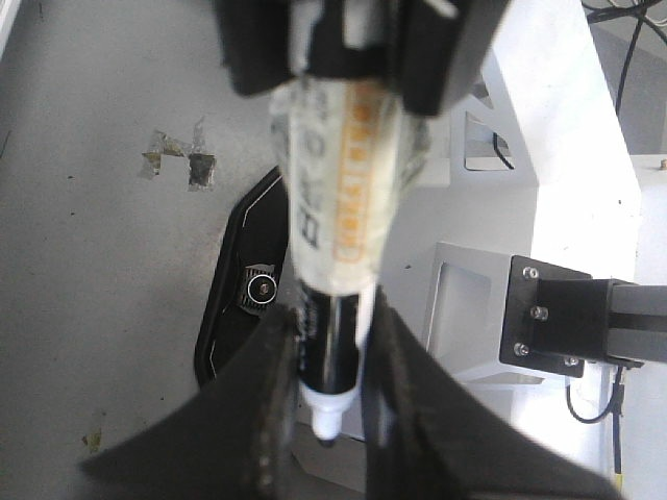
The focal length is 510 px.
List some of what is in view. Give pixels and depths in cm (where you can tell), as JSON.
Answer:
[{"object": "marker", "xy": [336, 199], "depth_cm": 8.0}, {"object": "clear tape", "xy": [314, 136]}]

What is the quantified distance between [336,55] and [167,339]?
0.98 m

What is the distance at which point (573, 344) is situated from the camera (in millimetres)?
305

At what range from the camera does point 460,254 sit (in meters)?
0.47

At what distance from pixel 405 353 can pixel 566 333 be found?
9.91 inches

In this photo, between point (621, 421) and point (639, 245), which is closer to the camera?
point (621, 421)

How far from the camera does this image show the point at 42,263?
904mm

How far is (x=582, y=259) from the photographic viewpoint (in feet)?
1.59

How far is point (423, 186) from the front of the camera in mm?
619

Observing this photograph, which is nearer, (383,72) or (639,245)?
(383,72)

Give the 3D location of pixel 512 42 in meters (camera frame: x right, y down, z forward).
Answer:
(0.140, -0.146, 0.407)

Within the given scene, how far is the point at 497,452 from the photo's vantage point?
0.218ft

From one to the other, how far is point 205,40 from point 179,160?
0.871 feet

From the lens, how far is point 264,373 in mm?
88

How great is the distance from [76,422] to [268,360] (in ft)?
3.17

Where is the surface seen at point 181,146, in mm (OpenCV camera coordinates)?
(-305, -161, 1024)

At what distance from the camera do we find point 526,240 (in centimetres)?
47.5

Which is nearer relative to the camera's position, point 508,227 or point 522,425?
point 522,425
